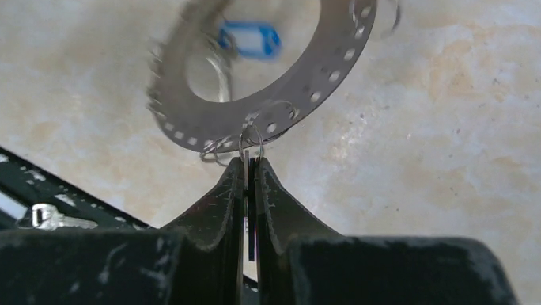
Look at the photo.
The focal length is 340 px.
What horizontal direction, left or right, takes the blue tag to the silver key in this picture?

left

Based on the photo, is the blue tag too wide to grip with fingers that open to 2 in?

nope

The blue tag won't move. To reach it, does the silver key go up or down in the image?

up

